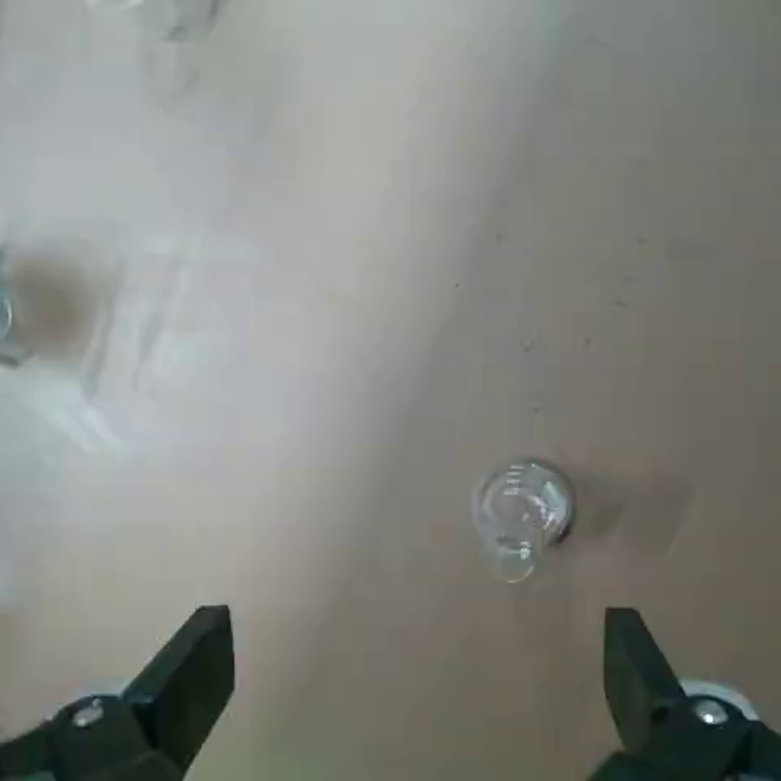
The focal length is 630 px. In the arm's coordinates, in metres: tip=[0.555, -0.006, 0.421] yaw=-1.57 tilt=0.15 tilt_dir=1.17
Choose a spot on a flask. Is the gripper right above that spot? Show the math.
Flask: at (521, 518)
Going straight down, the gripper lands at: (513, 425)
Error right in the image ≈ 0.007 m
Error up in the image ≈ -0.085 m
Image right, in the arm's axes = (cos(yaw), sin(yaw)) = (cos(-1.57), sin(-1.57)) = (0.001, -1.000)
Image up, in the arm's axes = (-sin(yaw), cos(yaw)) = (1.000, 0.001)
Move = error right × image right + error up × image up = 0.007 × (0.001, -1.000) + (-0.085) × (1.000, 0.001) = (-0.085, -0.007) m
New position = tip + move = (0.555, -0.006) + (-0.085, -0.007) = (0.470, -0.013) m
Distance to move = √((-0.085)² + (-0.007)²) = 0.085 m
Lined up (within 0.02 m)? 0.085 ≥ 0.02, so no
